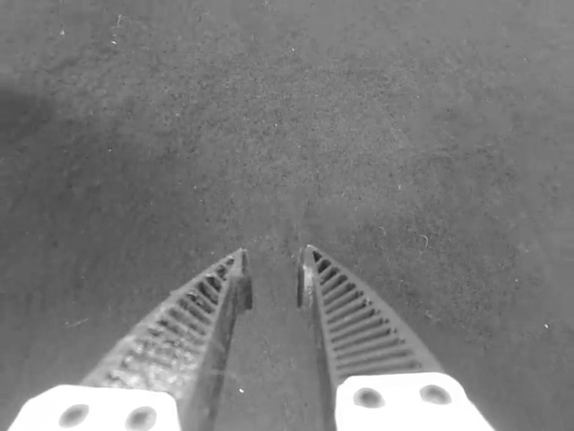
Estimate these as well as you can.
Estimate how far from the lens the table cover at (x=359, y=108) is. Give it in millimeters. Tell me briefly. Close to 196 millimeters.
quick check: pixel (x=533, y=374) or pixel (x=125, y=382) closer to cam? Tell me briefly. Should be pixel (x=125, y=382).
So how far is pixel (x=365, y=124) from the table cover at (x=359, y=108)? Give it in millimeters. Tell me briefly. roughly 9 millimeters
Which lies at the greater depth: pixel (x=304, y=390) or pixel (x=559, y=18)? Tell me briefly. Pixel (x=559, y=18) is more distant.
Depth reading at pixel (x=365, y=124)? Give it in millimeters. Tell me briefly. Close to 193 millimeters.
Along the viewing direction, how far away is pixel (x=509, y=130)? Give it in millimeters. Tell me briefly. Somewhere near 191 millimeters.
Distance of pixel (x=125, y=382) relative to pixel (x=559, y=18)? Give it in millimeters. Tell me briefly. 257 millimeters or so.
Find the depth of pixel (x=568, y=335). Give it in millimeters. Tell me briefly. I'd say 161 millimeters.
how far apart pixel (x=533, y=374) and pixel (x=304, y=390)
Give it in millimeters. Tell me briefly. Close to 88 millimeters.
